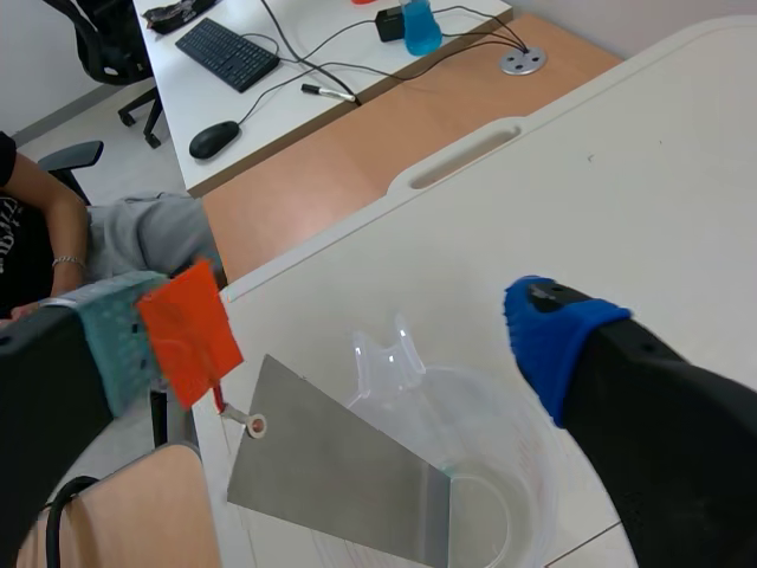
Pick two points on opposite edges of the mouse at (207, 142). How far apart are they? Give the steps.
Real size ≈ 10.6 cm
Edge pixels: (191, 155), (236, 122)
Apparent size = √((236 - 191)² + (155 - 122)²) = 56 px
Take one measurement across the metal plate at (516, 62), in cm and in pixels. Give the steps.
Real size ≈ 7.7 cm
Edge pixels: (499, 65), (546, 57)
Apparent size = √((546 - 499)² + (65 - 57)²) = 48 px
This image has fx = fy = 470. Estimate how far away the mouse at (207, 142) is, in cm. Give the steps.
Depth = focal length × real size / apparent size = 470 × 10.6 / 56 = 89.0 cm
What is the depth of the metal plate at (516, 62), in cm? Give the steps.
Depth = focal length × real size / apparent size = 470 × 7.7 / 48 = 75.4 cm
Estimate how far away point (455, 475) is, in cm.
25.2
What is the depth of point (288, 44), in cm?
102.5
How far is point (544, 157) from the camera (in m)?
0.358
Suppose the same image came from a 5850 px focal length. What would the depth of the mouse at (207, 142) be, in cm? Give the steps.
Depth = focal length × real size / apparent size = 5850 × 10.6 / 56 = 1107.3 cm
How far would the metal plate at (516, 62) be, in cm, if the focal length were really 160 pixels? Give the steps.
Depth = focal length × real size / apparent size = 160 × 7.7 / 48 = 25.7 cm
